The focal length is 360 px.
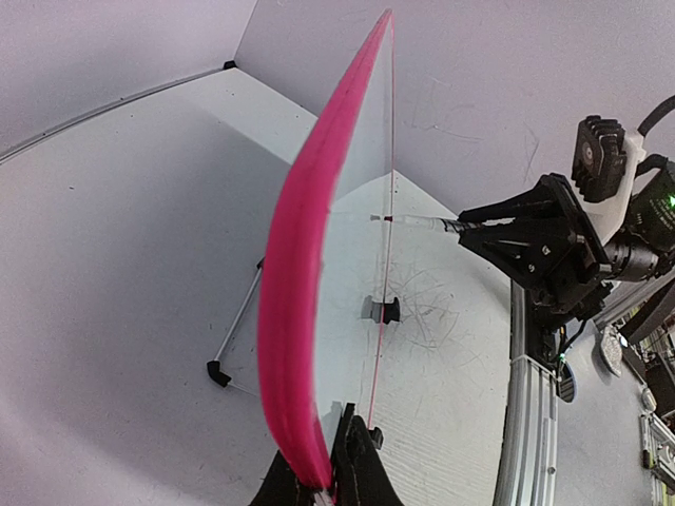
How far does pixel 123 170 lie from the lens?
0.38m

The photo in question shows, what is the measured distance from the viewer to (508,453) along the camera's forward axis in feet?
1.20

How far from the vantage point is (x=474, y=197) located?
692 mm

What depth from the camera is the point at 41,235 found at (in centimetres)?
28.1

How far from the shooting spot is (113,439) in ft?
0.71

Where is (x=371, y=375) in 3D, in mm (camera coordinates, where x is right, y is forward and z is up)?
(46, 369, -139)

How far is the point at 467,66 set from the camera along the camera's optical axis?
56.2 cm

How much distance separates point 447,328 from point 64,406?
0.45m

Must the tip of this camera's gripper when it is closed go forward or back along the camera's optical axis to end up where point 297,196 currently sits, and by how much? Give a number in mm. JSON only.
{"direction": "back", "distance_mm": 48}

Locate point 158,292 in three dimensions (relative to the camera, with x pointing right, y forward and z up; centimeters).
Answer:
(-16.2, 31.4, -4.4)

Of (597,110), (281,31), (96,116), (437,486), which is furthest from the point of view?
(281,31)

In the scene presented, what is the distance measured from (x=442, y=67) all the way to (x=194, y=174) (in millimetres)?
471

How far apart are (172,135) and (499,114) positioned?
22.04 inches

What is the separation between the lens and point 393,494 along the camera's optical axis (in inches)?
2.27

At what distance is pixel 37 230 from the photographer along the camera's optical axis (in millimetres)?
281

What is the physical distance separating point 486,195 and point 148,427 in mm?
688

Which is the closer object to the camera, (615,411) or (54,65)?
(54,65)

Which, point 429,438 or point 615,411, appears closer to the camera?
point 429,438

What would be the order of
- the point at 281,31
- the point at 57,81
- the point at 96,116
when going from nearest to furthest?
the point at 57,81
the point at 96,116
the point at 281,31

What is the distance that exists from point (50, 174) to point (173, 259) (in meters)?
0.19

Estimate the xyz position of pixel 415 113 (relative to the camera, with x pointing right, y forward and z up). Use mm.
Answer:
(167, 648, 258)

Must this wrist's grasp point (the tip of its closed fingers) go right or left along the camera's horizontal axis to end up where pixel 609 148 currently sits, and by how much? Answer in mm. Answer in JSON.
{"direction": "right", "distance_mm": 169}

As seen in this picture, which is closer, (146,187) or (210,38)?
(146,187)

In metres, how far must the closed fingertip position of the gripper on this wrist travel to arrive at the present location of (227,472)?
0.21

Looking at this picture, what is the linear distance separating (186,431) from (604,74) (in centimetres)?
79.0

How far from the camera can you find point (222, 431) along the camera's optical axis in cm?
26.2

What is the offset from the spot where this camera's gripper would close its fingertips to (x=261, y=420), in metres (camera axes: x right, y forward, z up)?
(-0.059, 0.191, -0.099)
